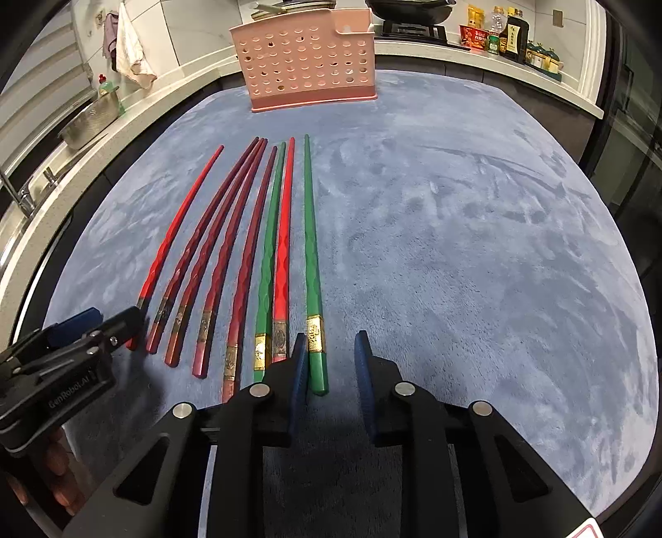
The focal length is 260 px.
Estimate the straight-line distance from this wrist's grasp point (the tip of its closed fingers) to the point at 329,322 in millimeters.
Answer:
14

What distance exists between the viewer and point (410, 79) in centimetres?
35.0

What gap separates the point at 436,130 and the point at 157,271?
303 mm

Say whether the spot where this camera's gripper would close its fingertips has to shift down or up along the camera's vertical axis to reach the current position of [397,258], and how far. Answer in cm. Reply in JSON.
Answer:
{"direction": "up", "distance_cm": 4.9}

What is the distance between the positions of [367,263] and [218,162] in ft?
0.684

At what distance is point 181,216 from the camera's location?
196 millimetres

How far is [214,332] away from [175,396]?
48mm

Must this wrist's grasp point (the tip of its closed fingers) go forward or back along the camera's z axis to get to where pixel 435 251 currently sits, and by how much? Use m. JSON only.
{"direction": "forward", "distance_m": 0.020}

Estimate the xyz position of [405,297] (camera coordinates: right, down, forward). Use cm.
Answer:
(4.0, 1.1, 13.6)

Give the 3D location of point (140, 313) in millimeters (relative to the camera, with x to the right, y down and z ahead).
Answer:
(-139, 25, 146)

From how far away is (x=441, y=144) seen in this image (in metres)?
0.215

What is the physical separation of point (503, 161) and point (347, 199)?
174mm

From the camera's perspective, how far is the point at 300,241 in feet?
0.544

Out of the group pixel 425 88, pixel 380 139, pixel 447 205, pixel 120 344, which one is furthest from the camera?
pixel 425 88

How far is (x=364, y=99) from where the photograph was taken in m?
0.293

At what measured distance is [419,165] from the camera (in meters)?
0.198

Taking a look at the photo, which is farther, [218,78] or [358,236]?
[218,78]

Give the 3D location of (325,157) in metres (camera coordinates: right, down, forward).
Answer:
(-0.007, -0.110, 0.216)

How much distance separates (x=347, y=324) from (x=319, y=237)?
0.063m

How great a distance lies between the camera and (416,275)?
5.61 inches

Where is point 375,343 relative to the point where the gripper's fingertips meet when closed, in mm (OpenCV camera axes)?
(20, -4, -4)

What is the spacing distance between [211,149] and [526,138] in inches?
16.17

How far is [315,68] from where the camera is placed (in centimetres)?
25.3

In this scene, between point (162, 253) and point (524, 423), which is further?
point (162, 253)

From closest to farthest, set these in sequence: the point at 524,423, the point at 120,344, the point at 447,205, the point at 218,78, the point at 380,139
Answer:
the point at 524,423 < the point at 120,344 < the point at 447,205 < the point at 380,139 < the point at 218,78

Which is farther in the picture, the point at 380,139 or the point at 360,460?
the point at 380,139

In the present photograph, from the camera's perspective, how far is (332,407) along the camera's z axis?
0.111 m
